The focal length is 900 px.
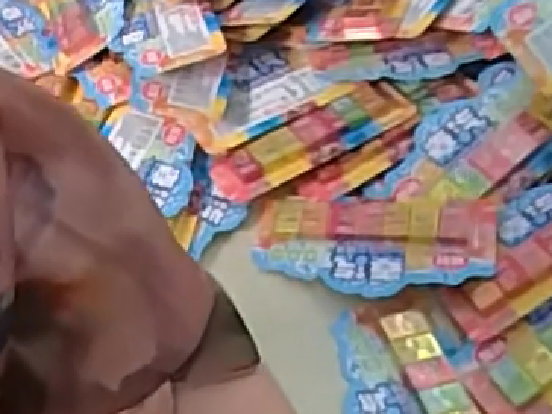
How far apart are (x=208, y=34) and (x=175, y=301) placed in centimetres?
39.1

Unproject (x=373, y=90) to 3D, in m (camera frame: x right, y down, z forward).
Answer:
(0.066, -0.081, 0.637)

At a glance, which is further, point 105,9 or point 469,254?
point 105,9

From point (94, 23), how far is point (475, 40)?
10.84 inches

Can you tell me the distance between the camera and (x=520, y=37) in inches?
22.32

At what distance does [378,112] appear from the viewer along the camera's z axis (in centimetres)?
62.6

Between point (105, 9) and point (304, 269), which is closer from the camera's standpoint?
point (304, 269)

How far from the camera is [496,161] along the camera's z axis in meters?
0.595

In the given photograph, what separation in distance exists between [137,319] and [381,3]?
45.3 cm

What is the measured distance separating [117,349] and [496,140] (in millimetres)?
401

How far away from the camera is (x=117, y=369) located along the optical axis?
257 millimetres

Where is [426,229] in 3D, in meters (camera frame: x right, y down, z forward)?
(0.090, 0.014, 0.568)

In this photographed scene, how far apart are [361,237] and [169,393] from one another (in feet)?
1.088

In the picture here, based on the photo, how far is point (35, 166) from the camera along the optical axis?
248mm

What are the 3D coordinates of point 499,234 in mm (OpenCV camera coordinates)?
(136, 17, 582)

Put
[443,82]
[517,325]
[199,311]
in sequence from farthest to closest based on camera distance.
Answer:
[443,82] > [517,325] > [199,311]

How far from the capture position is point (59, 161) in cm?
25.0

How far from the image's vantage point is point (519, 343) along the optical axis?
52.9 centimetres

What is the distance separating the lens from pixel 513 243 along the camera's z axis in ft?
1.879

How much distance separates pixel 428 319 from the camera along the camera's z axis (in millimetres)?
558

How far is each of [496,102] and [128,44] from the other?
0.256 m

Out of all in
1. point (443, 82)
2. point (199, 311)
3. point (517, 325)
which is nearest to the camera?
point (199, 311)
